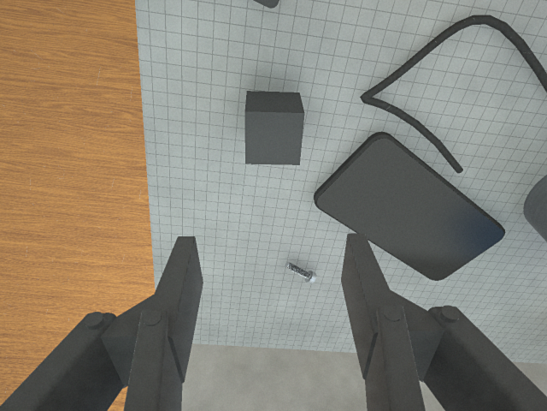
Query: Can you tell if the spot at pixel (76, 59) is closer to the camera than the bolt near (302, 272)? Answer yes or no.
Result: No
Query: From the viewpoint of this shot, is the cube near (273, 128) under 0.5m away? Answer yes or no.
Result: Yes
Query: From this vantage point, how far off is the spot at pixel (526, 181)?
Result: 0.290m or so.
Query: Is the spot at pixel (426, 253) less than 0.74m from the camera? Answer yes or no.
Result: Yes
